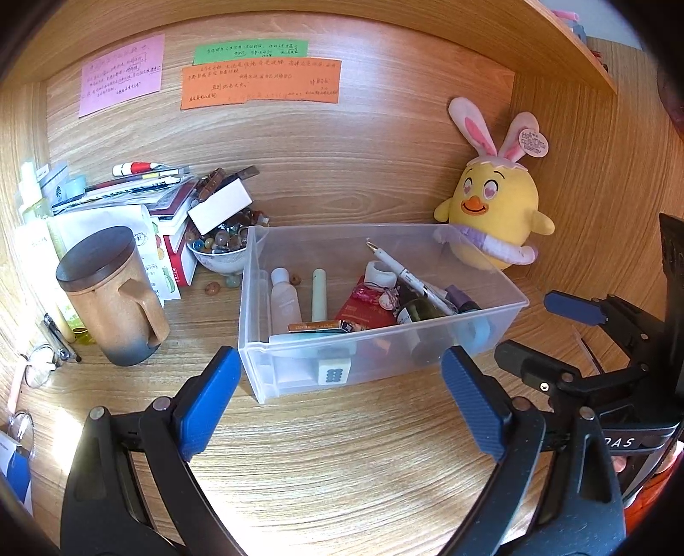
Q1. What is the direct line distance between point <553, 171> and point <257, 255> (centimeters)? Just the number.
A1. 45.5

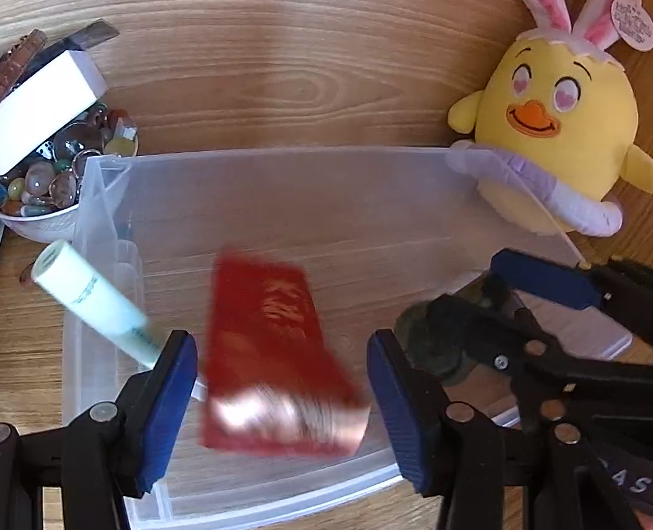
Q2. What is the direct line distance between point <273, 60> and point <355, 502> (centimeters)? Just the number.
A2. 28.5

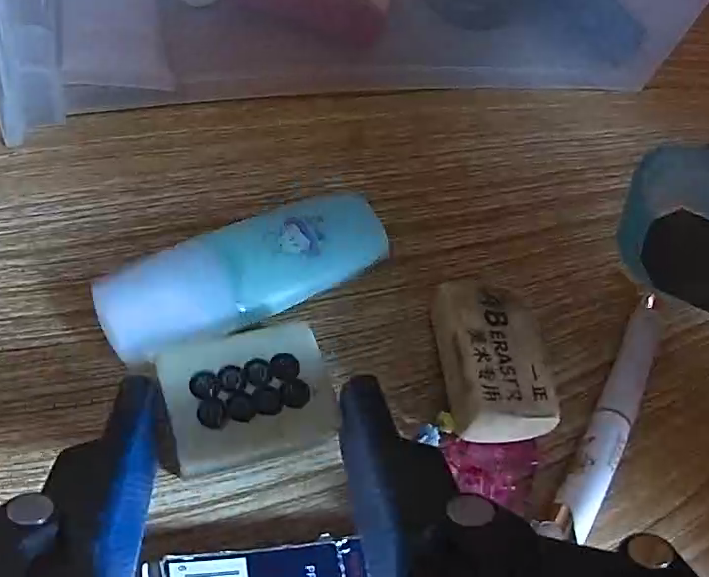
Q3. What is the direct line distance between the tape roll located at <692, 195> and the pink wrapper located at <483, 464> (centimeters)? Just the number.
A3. 8.3

